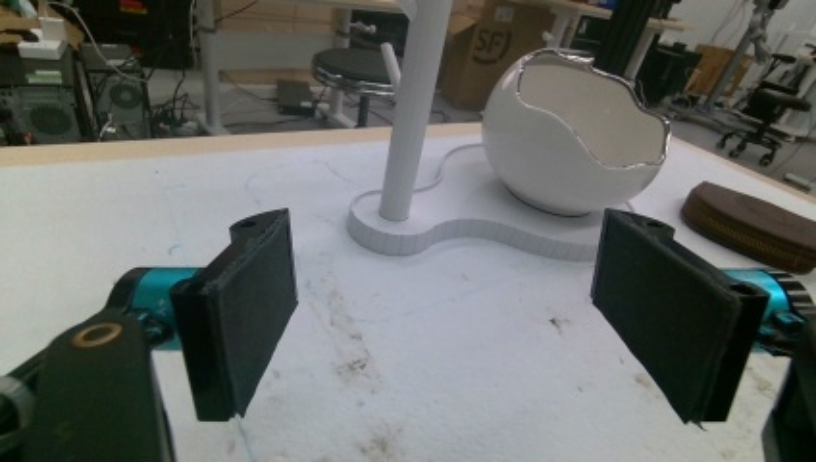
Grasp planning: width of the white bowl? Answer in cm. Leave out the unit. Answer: 12.2
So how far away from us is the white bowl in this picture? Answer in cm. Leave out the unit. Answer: 26.3
